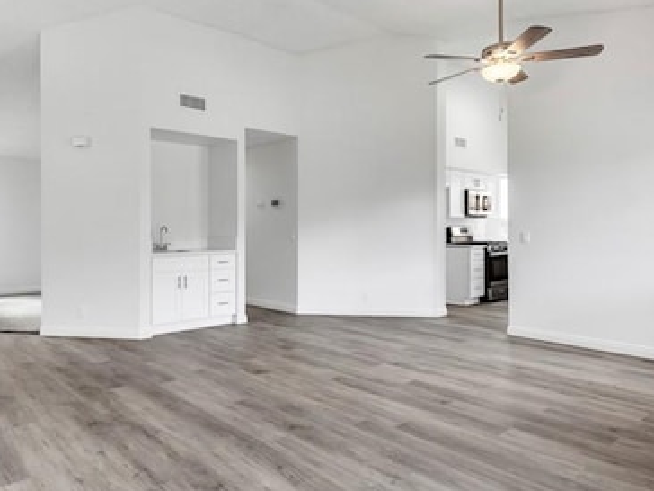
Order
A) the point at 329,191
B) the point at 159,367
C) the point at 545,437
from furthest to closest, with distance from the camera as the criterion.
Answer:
the point at 329,191 > the point at 159,367 > the point at 545,437

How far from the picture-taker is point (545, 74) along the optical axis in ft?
18.3

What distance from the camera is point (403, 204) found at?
22.0 ft

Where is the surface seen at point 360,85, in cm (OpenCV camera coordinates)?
(38, -205, 673)

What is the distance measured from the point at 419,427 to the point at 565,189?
334 cm

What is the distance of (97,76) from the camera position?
16.1 ft

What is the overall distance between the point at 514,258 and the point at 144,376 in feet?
13.0

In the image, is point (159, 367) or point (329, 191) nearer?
point (159, 367)

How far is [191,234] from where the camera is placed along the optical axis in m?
6.60

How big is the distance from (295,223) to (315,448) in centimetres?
437

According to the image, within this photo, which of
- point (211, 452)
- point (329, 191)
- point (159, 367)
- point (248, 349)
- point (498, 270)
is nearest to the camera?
point (211, 452)

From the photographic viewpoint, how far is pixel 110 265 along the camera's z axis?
4.95 metres

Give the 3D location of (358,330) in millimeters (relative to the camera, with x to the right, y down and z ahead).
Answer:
(302, 929, 5901)

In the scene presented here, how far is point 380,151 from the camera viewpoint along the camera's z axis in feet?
22.1

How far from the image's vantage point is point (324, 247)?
22.4 ft

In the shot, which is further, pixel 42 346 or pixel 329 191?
pixel 329 191

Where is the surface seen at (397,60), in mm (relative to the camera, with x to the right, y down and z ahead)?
(833, -2310, 6641)

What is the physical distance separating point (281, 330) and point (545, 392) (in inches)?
106

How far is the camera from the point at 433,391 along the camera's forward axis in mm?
3875

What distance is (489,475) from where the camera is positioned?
2.61 m

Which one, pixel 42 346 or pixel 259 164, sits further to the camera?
pixel 259 164

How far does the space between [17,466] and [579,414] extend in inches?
128

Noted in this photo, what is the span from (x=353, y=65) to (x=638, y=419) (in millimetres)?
4861
